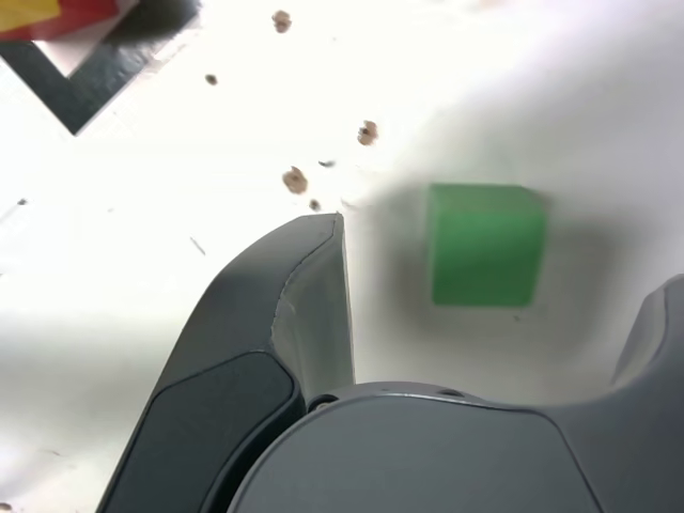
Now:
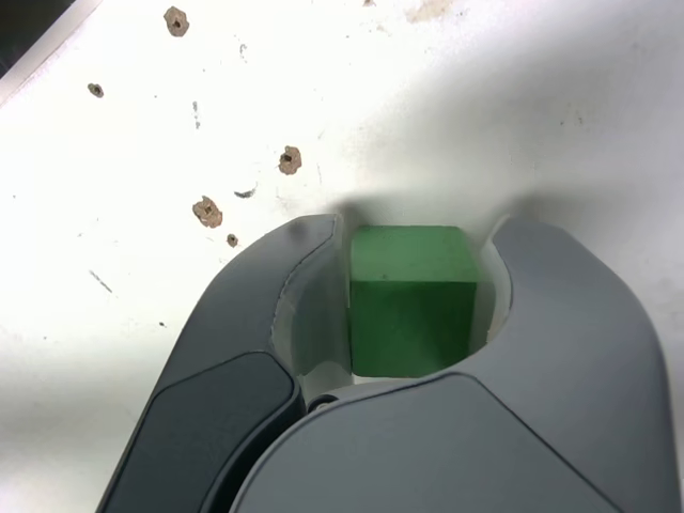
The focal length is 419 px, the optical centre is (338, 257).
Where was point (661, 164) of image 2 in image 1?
out of view
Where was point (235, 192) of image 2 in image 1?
[319, 162]
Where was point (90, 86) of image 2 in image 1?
[206, 76]
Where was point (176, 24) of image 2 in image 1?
[281, 23]
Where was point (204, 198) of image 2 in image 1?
[293, 168]
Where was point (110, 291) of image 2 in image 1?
[205, 255]
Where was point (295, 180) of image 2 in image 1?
[373, 150]
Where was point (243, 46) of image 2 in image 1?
[334, 38]
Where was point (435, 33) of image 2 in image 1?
[493, 21]
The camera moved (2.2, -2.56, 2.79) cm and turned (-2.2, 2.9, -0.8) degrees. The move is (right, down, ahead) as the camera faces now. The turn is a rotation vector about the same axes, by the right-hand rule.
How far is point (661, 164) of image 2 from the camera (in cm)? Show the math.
Match in image 1: out of view, so can't triangulate
Estimated depth ≈ 14.2 cm
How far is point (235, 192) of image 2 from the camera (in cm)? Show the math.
Match in image 1: (319, 162)
Lens distortion: small
Without the rotation = (319, 162) rotated by (2.2, -2.9, 0.8) degrees = (299, 144)
Parallax in x = 299 - 235 = 64 px
Pixels from centre = 299 - 338 = -39 px
Depth = (focal length × move right - pixels from centre × move ahead) / parallax = (419 × 2.2 - (-39) × 2.79) / 64 = (921.8 - (-108.81)) / 64 = 1030.61 / 64 = 16.1 cm
